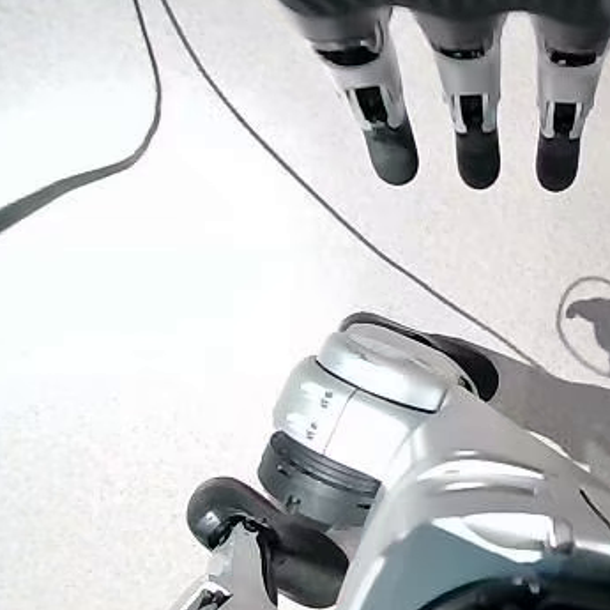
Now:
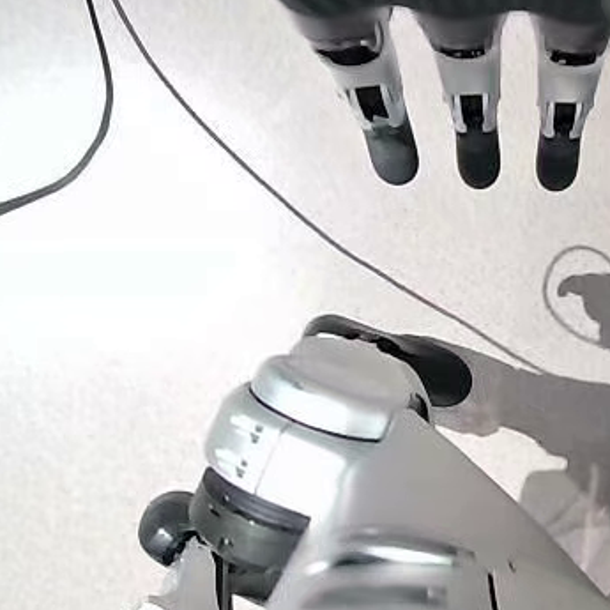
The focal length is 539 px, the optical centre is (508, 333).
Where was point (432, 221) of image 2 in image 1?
[461, 225]
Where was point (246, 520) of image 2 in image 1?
[314, 480]
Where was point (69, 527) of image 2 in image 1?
[112, 519]
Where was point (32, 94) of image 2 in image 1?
[90, 104]
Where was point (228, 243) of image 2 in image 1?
[269, 244]
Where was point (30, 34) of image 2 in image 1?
[90, 49]
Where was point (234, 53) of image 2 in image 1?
[277, 67]
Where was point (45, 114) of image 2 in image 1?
[101, 122]
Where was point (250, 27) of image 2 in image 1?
[292, 42]
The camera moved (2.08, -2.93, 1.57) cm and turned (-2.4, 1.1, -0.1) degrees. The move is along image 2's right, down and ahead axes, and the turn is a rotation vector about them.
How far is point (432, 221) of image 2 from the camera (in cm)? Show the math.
In image 1: (461, 225)
Lens distortion: small
Without the rotation = (461, 225) rotated by (2.4, -1.1, 0.1) degrees = (450, 201)
Parallax in y = 201 − 221 = -20 px
Pixels from centre = 201 − 333 = -132 px
Depth = (focal length × move down − pixels from centre × move ahead) ÷ parallax = (539 × (-2.93) − (-132) × 1.57) ÷ (-20) = (-1579.27 − (-207.24)) ÷ (-20) = -1372.03 ÷ (-20) = 68.6 cm
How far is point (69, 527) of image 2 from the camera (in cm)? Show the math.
In image 1: (112, 519)
Lens distortion: too large to triangulate
Estimated depth ≈ 56.6 cm
